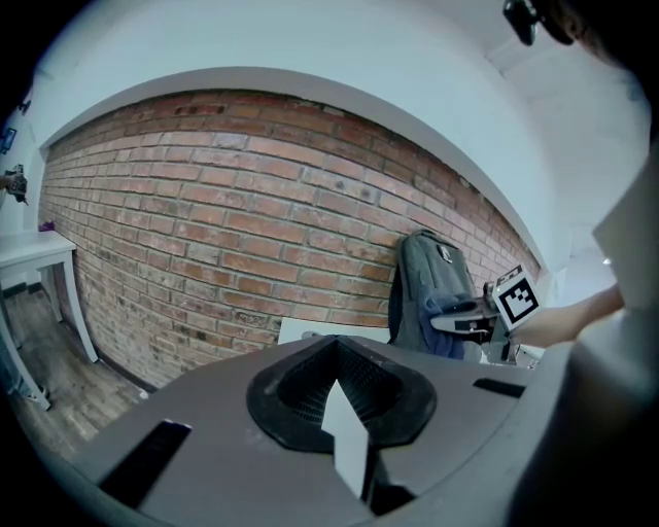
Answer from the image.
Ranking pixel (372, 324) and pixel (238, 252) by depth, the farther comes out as pixel (372, 324).
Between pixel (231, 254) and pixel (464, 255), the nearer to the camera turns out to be pixel (231, 254).
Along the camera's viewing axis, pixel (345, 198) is 43.9 cm out.
